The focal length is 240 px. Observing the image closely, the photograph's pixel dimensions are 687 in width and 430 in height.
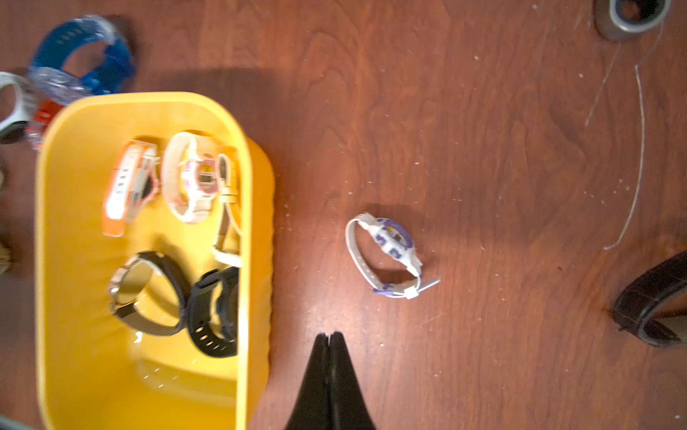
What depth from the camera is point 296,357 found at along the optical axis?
206 millimetres

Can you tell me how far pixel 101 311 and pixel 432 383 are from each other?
28.3cm

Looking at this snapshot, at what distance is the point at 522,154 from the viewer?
0.175 m

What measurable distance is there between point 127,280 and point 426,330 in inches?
9.89

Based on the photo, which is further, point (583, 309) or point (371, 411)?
point (583, 309)

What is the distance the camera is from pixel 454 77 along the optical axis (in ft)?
0.591

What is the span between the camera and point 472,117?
0.179 m

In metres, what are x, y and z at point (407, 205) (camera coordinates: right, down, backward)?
(0.057, -0.005, -0.188)

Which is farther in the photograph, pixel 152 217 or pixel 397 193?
pixel 152 217

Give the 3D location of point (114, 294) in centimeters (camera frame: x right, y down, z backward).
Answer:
(-18.2, 6.3, -20.0)

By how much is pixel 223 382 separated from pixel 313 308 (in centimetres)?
10.6

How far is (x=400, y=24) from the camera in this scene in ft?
0.607

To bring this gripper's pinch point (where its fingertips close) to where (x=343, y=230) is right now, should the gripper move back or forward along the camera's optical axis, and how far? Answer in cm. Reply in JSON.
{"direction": "forward", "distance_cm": 10.1}

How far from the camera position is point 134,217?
207 millimetres

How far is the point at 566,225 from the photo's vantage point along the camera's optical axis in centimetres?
17.2

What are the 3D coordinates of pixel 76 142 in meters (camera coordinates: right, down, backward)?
(-0.190, -0.048, -0.177)

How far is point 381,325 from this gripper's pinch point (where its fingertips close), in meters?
0.111

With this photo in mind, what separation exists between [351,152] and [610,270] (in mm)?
200

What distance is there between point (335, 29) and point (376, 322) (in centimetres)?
22.2

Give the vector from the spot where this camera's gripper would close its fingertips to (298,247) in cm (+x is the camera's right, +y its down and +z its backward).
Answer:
(-3.0, -2.3, -10.7)

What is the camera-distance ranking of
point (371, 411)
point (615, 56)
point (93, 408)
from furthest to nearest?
point (93, 408)
point (615, 56)
point (371, 411)

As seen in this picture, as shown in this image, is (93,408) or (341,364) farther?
(93,408)

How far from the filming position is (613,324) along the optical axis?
6.64 inches

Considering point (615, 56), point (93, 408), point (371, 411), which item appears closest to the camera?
point (371, 411)

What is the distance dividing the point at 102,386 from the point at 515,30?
41.7cm

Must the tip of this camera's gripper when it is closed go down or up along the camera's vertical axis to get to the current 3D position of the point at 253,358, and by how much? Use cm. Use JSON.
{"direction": "down", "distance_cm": 3.9}

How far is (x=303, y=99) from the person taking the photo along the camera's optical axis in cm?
19.8
